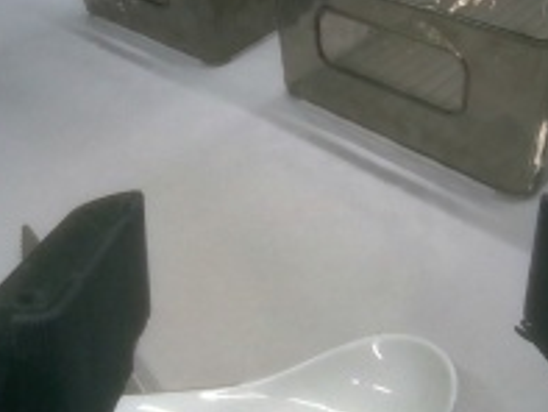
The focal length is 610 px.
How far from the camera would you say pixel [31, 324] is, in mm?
63 mm.
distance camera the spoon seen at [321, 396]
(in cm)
20.0 cm.
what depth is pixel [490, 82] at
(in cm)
23.5 cm.
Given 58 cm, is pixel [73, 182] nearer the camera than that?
Yes.
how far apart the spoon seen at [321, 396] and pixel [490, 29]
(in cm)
14.6 cm.
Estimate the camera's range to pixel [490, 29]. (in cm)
22.2 cm.
